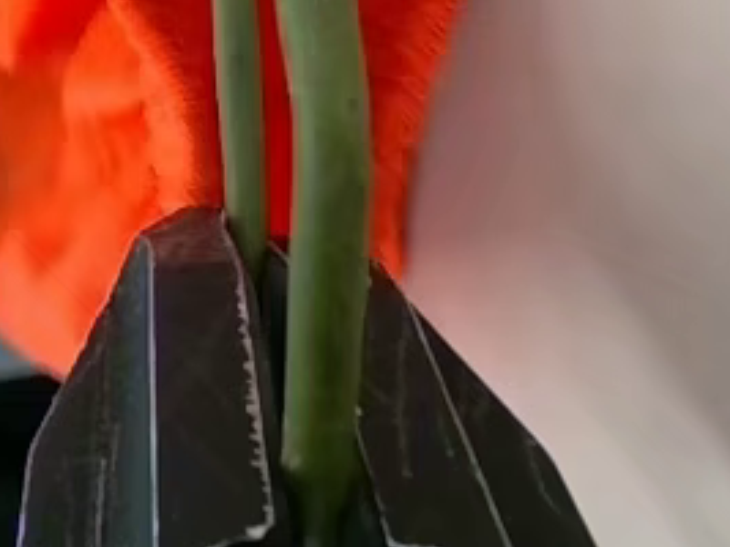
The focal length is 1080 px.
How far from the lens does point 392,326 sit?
7.4 cm

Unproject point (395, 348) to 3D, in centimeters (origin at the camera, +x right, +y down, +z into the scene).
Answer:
(0.2, 0.5, 7.3)

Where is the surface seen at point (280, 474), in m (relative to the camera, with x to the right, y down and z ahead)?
(-0.005, 0.012, 0.064)

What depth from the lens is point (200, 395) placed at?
6.5cm

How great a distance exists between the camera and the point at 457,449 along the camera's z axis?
67 mm

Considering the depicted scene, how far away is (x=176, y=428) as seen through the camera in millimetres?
63

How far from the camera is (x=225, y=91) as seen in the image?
0.085 metres

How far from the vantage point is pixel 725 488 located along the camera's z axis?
0.119 metres

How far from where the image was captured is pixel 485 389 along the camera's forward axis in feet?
0.236

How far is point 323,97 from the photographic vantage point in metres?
0.065

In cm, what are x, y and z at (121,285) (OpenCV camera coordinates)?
(-1.8, 0.1, 7.8)

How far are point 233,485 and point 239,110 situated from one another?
0.113ft

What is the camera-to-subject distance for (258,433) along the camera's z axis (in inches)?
2.53
